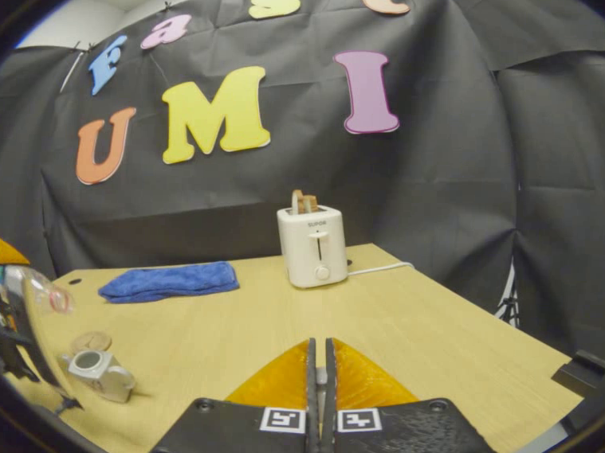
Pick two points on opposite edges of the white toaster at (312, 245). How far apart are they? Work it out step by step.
Real size ≈ 12.7 cm
Opposite edges: (281, 249), (345, 242)
Size in pixels = √((345 − 281)² + (249 − 242)²) = 64 px
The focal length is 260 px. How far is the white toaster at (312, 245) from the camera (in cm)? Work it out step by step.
Distance = focal length × real size ÷ size in pixels = 260 × 12.7 ÷ 64 = 51.6 cm
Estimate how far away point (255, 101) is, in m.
0.626
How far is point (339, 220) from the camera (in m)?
0.510
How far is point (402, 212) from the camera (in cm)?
73.1
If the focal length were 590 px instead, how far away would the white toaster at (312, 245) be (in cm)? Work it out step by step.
Distance = focal length × real size ÷ size in pixels = 590 × 12.7 ÷ 64 = 117.1 cm
